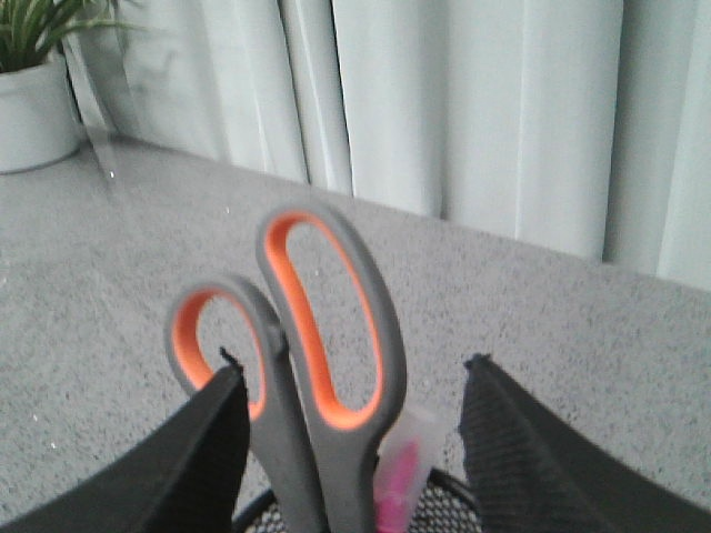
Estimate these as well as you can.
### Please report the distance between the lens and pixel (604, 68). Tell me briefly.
Depth: 398 mm.

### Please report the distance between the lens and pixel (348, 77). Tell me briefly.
Depth: 534 mm.

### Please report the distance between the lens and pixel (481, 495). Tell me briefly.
Depth: 104 mm.

